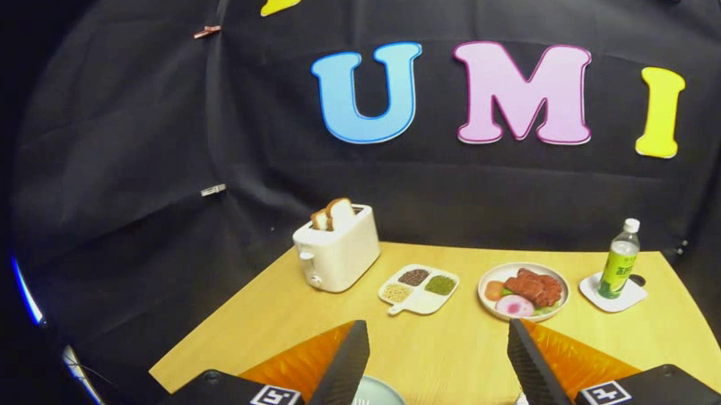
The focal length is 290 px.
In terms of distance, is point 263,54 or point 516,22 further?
point 263,54

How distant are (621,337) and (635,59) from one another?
79.8 cm

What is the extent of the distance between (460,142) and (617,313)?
24.23 inches

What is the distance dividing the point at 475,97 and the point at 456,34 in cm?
20.8

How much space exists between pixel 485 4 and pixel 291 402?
2.894 feet

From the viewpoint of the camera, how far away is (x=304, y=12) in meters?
0.758

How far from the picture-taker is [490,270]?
0.683m

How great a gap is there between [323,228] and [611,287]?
66.4 cm

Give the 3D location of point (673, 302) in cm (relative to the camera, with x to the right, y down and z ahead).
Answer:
(63.3, 25.1, 31.1)

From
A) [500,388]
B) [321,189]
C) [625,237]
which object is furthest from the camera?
[321,189]

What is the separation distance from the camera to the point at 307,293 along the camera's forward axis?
28.12 inches

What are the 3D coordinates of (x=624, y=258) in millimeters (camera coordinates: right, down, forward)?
(465, 118, 361)

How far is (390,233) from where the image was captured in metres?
0.927

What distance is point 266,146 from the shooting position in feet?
3.268

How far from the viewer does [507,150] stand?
685mm

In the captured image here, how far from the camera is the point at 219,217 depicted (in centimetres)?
110.1

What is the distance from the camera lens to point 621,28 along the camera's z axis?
0.405m

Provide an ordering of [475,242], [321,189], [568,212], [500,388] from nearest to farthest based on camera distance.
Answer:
[500,388]
[568,212]
[475,242]
[321,189]

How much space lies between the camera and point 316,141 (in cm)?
90.7

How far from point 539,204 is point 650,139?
1.357 ft

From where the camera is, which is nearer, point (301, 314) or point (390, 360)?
point (390, 360)

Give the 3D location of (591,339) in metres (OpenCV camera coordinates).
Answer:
(0.391, 0.289, 0.348)

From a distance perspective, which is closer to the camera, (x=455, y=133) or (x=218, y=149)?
(x=455, y=133)
